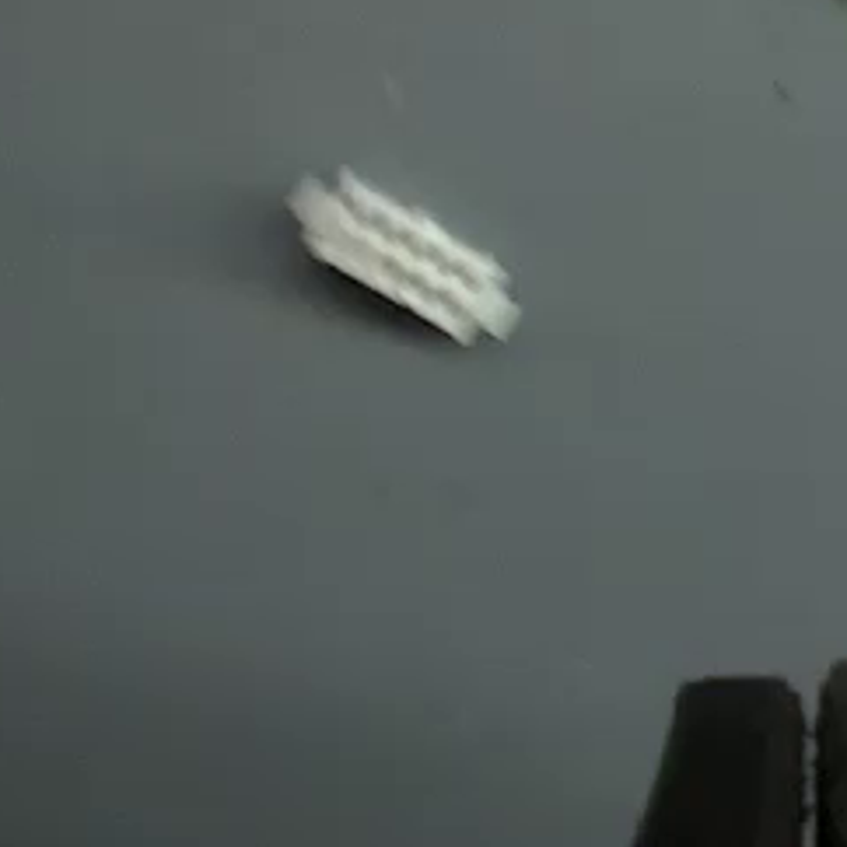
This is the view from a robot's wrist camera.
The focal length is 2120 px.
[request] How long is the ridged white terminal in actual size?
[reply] 0.036 metres
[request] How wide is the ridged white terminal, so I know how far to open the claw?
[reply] 0.012 metres
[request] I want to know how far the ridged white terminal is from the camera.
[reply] 0.276 metres
